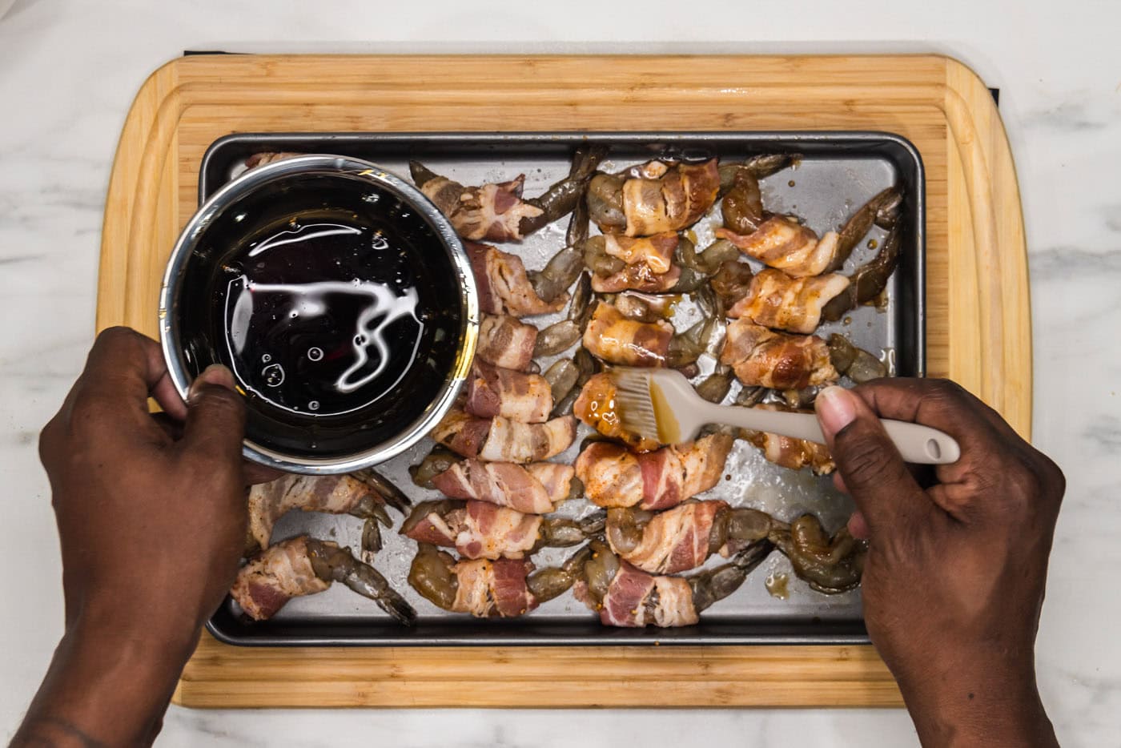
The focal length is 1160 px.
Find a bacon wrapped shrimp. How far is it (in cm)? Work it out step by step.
Location: (493, 528)
Opposite edges: (403, 524), (601, 531)
Apparent size = √((601 − 403)² + (531 − 524)²) = 198 px
Physical size ≈ 10.4 cm
Depth = focal length × physical size / apparent size = 1160 × 10.4 / 198 = 60.9 cm
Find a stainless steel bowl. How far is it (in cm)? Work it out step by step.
Location: (311, 428)
Opposite edges: (204, 204), (435, 424)
Apparent size = √((435 − 204)² + (424 − 204)²) = 319 px
Physical size ≈ 15.1 cm
Depth = focal length × physical size / apparent size = 1160 × 15.1 / 319 = 54.9 cm
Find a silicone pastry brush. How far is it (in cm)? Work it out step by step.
Location: (689, 411)
Opposite edges: (616, 397), (958, 451)
Apparent size = √((958 − 616)² + (451 − 397)²) = 346 px
Physical size ≈ 17.8 cm
Depth = focal length × physical size / apparent size = 1160 × 17.8 / 346 = 59.7 cm
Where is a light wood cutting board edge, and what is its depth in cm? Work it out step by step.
Location: (608, 89)
Opposite edges: (98, 324), (1026, 283)
Apparent size = √((1026 − 98)² + (324 − 283)²) = 929 px
Physical size ≈ 49.7 cm
Depth = focal length × physical size / apparent size = 1160 × 49.7 / 929 = 62.1 cm
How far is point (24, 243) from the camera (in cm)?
65.6
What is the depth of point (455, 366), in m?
0.556
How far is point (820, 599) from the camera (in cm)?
62.1
